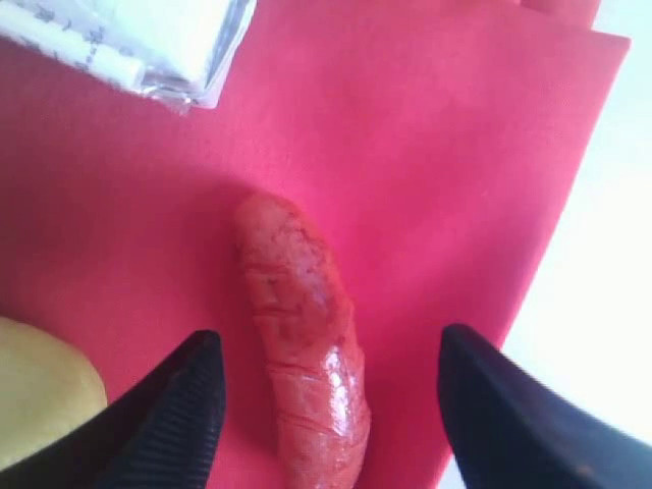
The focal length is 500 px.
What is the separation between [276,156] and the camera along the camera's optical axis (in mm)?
151

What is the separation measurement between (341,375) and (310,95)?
0.081 metres

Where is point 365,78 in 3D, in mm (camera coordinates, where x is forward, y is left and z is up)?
(145, -12, 42)

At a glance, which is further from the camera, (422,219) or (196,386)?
(422,219)

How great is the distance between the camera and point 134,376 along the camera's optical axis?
15.8cm

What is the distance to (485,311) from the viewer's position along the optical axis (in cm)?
15.1

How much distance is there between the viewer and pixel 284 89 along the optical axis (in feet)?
0.484

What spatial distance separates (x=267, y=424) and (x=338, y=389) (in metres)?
0.038

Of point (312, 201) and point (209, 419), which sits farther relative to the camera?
point (312, 201)

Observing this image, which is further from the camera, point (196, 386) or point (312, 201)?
point (312, 201)

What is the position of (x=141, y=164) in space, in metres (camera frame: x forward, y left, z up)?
(0.150, 0.054, 0.018)

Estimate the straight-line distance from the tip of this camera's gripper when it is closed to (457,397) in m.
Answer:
0.031

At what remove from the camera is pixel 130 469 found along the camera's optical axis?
0.220 ft

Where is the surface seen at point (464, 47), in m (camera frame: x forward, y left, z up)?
(0.141, -0.039, 0.049)

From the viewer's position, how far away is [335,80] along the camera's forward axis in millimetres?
146

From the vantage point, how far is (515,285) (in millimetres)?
148

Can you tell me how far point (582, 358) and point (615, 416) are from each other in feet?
0.083

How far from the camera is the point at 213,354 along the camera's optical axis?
0.107 metres

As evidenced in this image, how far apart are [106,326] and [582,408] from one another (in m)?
0.161

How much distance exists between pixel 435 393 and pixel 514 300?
0.123 ft

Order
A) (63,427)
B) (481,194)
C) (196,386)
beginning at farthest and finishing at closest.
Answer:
(481,194) > (63,427) > (196,386)

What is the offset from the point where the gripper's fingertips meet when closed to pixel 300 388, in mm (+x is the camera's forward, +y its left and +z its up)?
(17, 8, -11)

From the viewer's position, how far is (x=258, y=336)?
157 millimetres

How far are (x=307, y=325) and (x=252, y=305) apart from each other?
0.019 m

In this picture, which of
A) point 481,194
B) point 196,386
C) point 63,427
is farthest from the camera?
point 481,194

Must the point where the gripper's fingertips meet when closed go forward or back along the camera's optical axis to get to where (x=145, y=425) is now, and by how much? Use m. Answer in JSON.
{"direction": "back", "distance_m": 0.043}

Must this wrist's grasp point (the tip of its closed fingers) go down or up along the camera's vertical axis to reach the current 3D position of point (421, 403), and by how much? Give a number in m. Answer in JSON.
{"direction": "down", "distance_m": 0.022}
